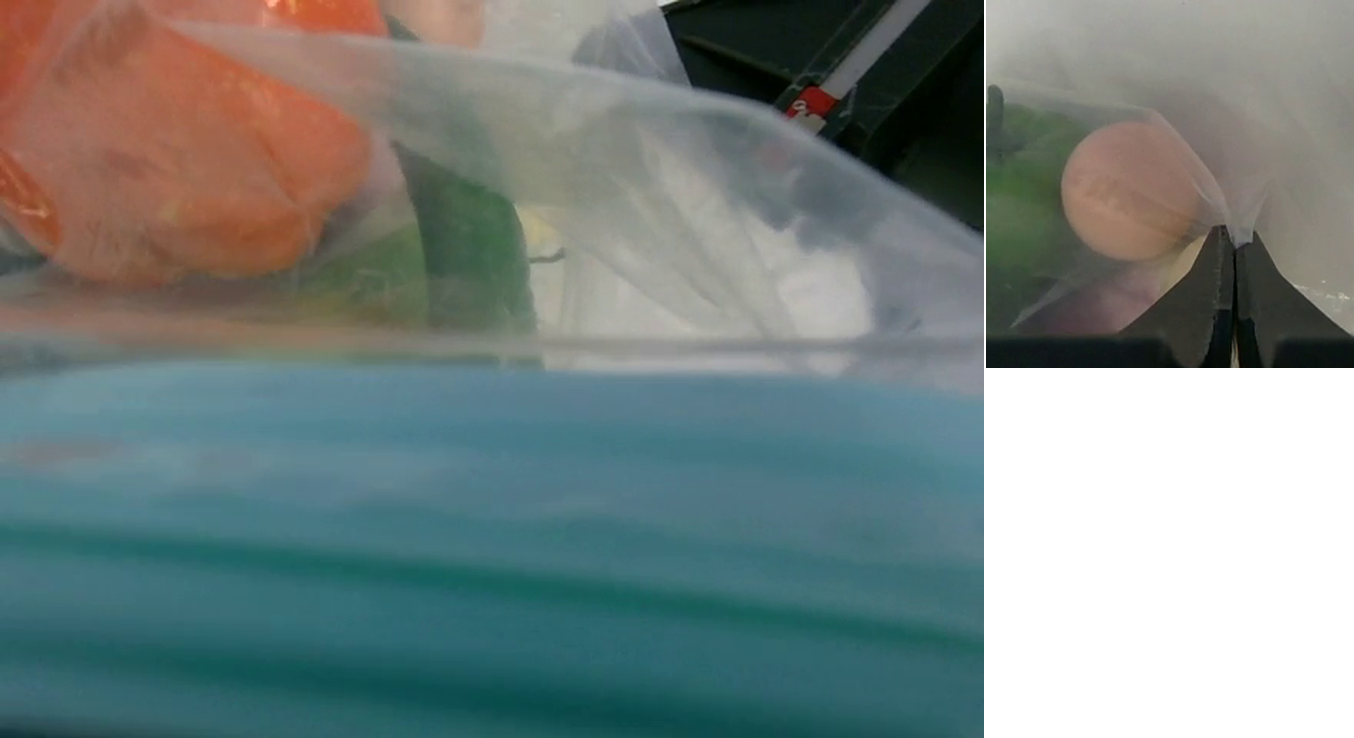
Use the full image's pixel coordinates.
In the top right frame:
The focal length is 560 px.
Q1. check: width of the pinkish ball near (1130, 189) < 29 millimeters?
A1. No

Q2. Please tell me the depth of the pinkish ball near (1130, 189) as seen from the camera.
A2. It's about 17.6 centimeters away.

